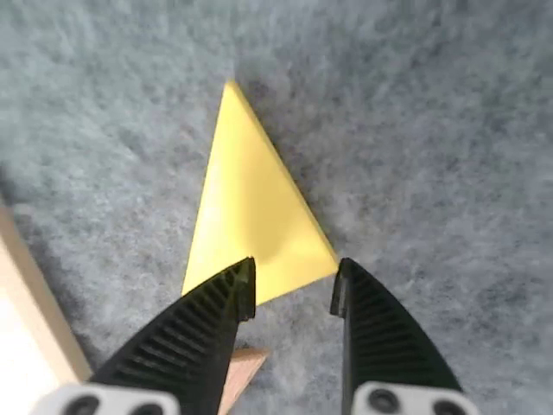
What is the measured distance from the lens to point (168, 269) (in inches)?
5.58

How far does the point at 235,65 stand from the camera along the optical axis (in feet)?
0.358

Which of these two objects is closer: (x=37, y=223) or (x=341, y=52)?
(x=341, y=52)

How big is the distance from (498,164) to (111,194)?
12.3 centimetres

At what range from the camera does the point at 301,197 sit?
0.120 m

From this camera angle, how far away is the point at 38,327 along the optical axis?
14.1 centimetres

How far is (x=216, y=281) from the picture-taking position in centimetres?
11.1

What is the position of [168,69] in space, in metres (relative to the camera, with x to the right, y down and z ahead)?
(-0.033, -0.039, 0.110)

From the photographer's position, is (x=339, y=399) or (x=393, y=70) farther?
(x=339, y=399)

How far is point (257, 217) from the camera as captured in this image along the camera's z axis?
0.398ft

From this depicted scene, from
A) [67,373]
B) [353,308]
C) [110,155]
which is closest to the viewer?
[353,308]

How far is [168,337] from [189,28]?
3.14 inches

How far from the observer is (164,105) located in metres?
0.115

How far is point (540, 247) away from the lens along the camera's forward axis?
0.429 feet

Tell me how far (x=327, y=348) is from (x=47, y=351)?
0.347 ft

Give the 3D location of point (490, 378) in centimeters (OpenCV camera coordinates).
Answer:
(8.3, 6.9, 15.8)

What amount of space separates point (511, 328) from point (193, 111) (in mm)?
137

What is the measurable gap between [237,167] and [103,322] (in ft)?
0.293

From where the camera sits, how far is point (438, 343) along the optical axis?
0.151 m

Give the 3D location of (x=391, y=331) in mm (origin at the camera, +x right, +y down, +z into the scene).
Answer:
(26, 30, 94)

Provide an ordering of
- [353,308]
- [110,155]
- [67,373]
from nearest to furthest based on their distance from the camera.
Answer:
[353,308] → [110,155] → [67,373]

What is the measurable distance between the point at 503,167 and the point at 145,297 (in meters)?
0.131
